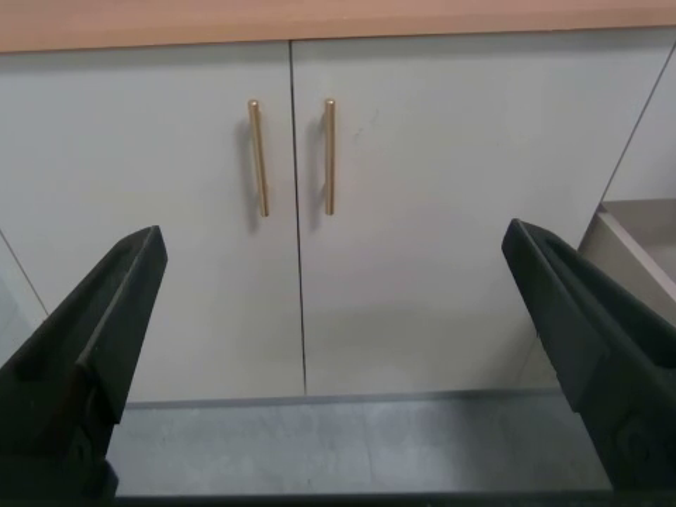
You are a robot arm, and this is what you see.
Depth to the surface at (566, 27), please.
45 cm
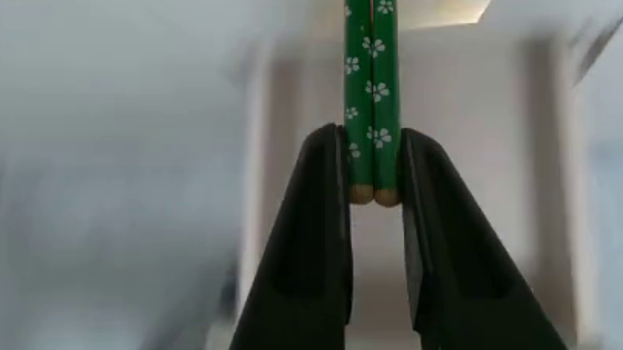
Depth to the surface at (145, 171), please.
114 cm
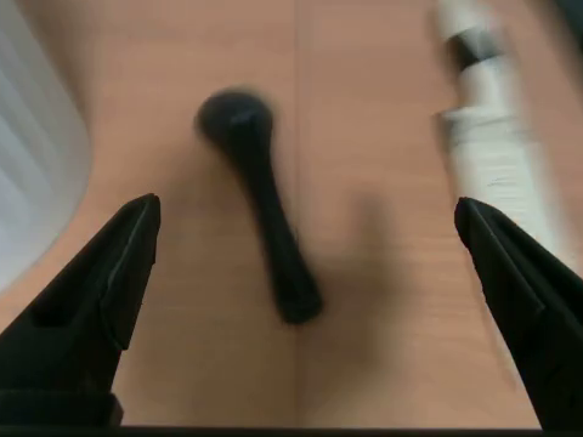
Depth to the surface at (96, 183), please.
21 cm
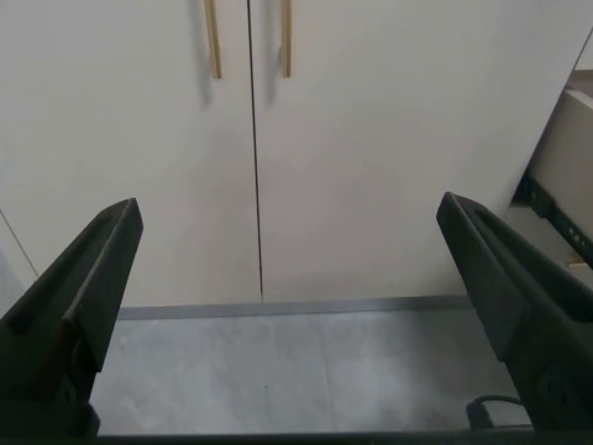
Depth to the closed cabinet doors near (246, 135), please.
53 cm
